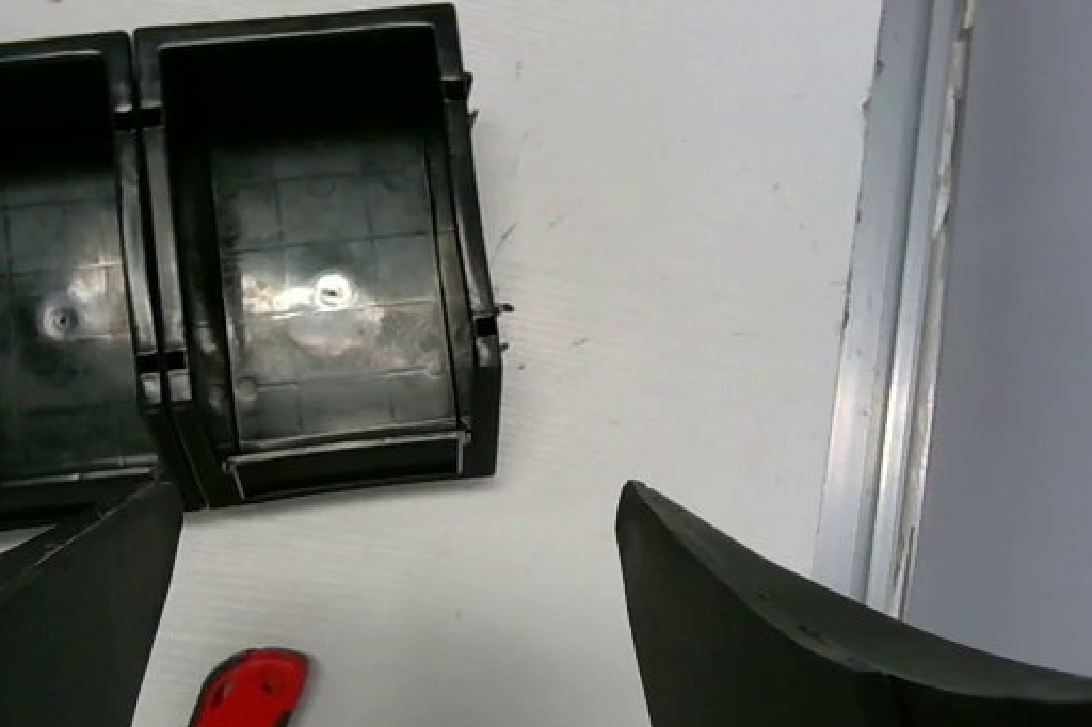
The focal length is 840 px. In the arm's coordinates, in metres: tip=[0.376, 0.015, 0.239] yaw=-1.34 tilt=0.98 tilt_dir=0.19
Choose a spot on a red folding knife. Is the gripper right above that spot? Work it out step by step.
Red folding knife: at (252, 689)
Spot straight below the gripper: (393, 496)
Gap right in the image ≈ -0.058 m
Gap up in the image ≈ -0.081 m
Image right, in the arm's axes = (cos(yaw), sin(yaw)) = (cos(-1.34), sin(-1.34)) = (0.229, -0.973)
Image up, in the arm's axes = (-sin(yaw), cos(yaw)) = (0.973, 0.229)
Move = gap right · image right + gap up · image up = -0.058 · (0.229, -0.973) + (-0.081) · (0.973, 0.229) = (-0.092, 0.038) m
Target = tip + move = (0.376, 0.015) + (-0.092, 0.038) = (0.284, 0.053) m
Distance to move = √((-0.092)² + 0.038²) = 0.100 m
Lined up (within 0.02 m)? 0.100 ≥ 0.02, so no
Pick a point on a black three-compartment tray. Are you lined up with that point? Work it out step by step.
Black three-compartment tray: at (62, 271)
Spot straight below the gripper: (393, 496)
Gap right in the image ≈ -0.148 m
Gap up in the image ≈ 0.099 m
Image right, in the arm's axes = (cos(yaw), sin(yaw)) = (cos(-1.34), sin(-1.34)) = (0.229, -0.973)
Image up, in the arm's axes = (-sin(yaw), cos(yaw)) = (0.973, 0.229)
Move = gap right · image right + gap up · image up = -0.148 · (0.229, -0.973) + 0.099 · (0.973, 0.229) = (0.062, 0.167) m
Target = tip + move = (0.376, 0.015) + (0.062, 0.167) = (0.438, 0.182) m
Distance to move = √(0.062² + 0.167²) = 0.178 m
Lined up (within 0.02 m)? 0.178 ≥ 0.02, so no
